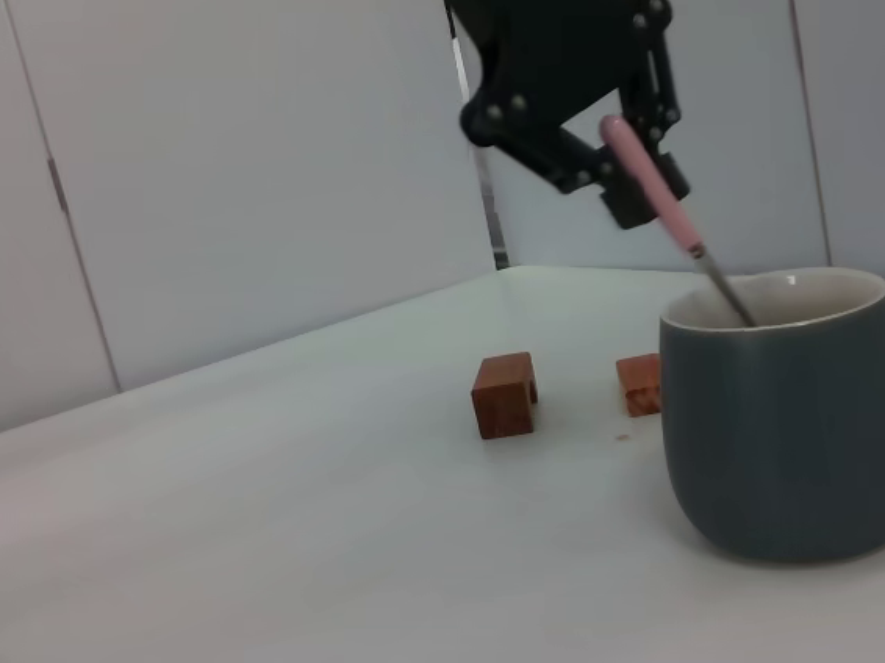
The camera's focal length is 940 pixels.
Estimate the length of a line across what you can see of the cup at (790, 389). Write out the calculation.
Physical size ≈ 11.4 cm
Edges: (776, 272), (812, 561)
Size in the image = √((812 − 776)² + (561 − 272)²) = 291 px
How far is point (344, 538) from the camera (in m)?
0.434
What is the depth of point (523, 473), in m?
0.465
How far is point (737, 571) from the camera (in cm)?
33.8
